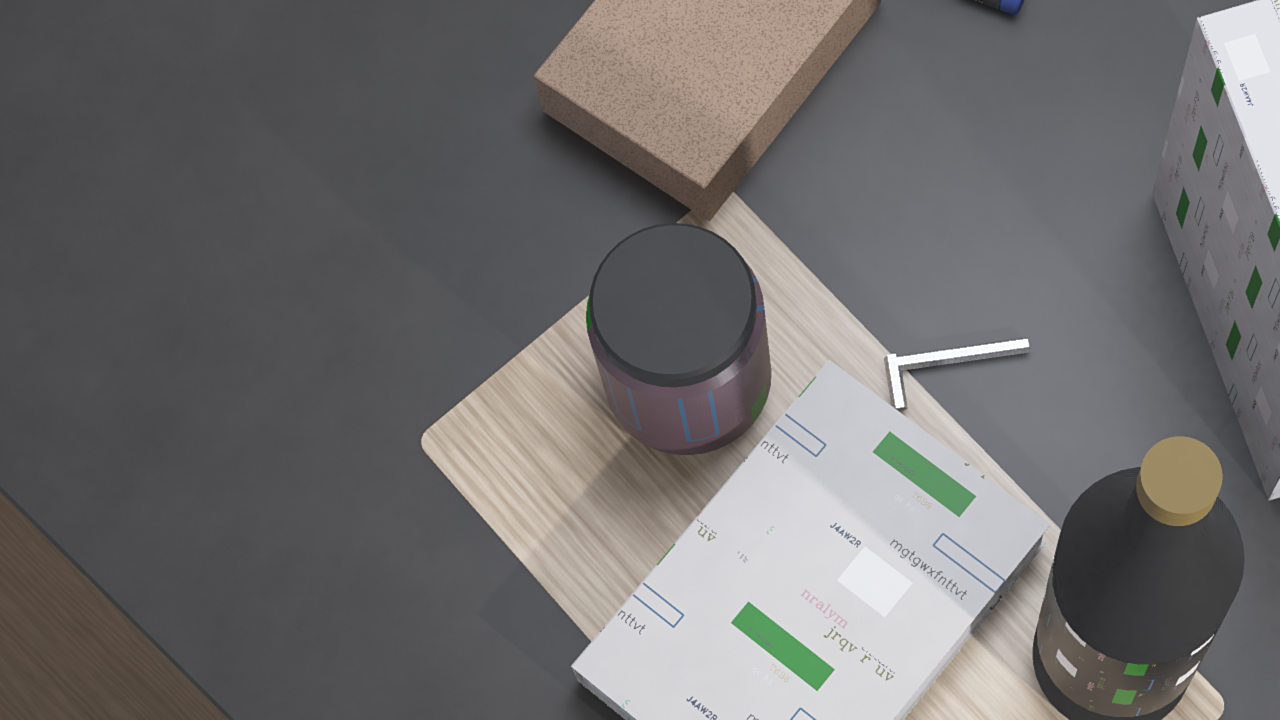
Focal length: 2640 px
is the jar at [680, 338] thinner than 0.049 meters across no
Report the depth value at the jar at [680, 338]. 1.21 meters
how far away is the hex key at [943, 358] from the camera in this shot 1.31 meters
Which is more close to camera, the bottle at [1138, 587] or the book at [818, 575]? the bottle
